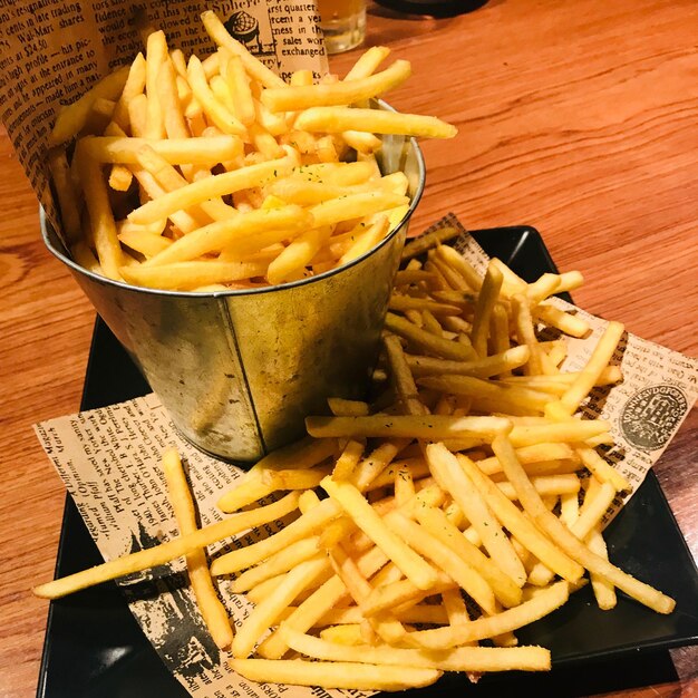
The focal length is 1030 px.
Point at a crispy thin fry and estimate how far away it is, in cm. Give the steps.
Pixel: (423, 659)
Endpoints: (289, 643), (548, 663)
Apparent size = √((548 - 289)² + (663 - 643)²) = 260 px
Real size ≈ 7.9 cm
Depth = focal length · real size / apparent size = 1030 · 7.9 / 260 = 31.3 cm
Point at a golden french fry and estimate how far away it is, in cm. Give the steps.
Pixel: (166, 550)
Endpoints: (35, 594), (296, 503)
Apparent size = √((296 - 35)² + (594 - 503)²) = 276 px
Real size ≈ 9.2 cm
Depth = focal length · real size / apparent size = 1030 · 9.2 / 276 = 34.3 cm
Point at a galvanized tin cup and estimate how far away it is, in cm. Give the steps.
Pixel: (259, 337)
Endpoints: (145, 377), (389, 290)
Apparent size = √((389 - 145)² + (377 - 290)²) = 259 px
Real size ≈ 8.9 cm
Depth = focal length · real size / apparent size = 1030 · 8.9 / 259 = 35.4 cm
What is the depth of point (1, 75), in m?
0.324
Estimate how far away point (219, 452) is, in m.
0.395
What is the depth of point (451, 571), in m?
0.315
